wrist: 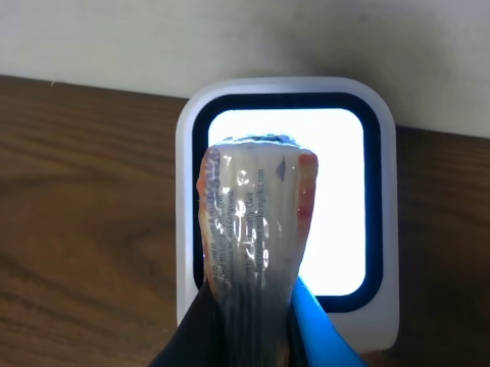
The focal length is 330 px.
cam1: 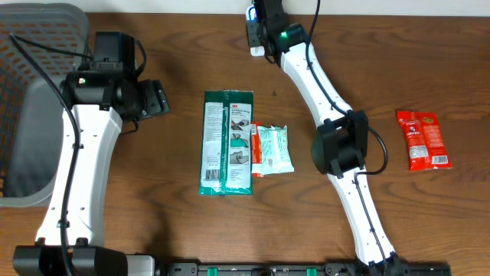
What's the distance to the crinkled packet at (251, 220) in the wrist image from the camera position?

72 millimetres.

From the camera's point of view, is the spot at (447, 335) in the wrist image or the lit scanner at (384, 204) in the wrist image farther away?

The spot at (447, 335) in the wrist image.

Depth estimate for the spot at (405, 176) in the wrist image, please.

215 millimetres.

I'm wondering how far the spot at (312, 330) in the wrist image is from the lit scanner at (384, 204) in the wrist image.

77 millimetres.

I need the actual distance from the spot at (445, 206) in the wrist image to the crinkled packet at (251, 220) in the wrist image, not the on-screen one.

184 millimetres.

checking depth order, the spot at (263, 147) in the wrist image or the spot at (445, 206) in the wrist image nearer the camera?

The spot at (263, 147) in the wrist image.

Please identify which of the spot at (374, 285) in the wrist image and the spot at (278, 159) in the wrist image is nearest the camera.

The spot at (278, 159) in the wrist image.

